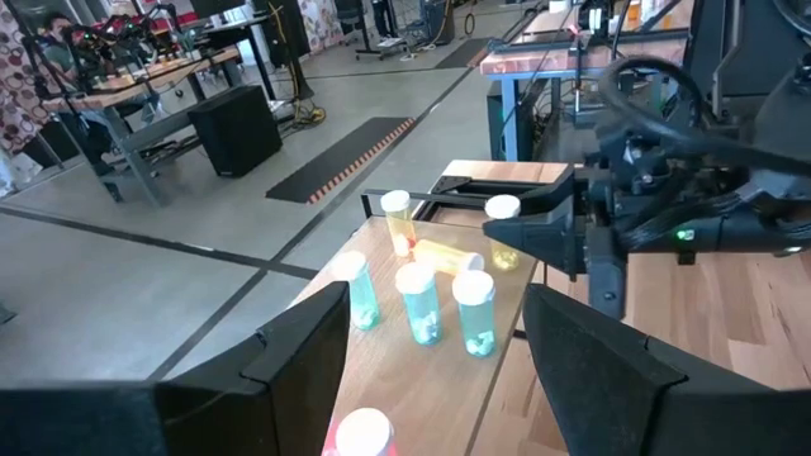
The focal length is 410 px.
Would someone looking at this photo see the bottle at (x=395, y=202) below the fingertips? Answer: no
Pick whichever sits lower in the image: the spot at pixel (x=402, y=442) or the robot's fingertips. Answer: the spot at pixel (x=402, y=442)
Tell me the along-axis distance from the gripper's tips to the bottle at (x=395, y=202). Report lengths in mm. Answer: around 271 mm
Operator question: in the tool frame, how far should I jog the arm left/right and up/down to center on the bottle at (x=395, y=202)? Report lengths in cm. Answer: left by 2.2 cm; down by 4.9 cm
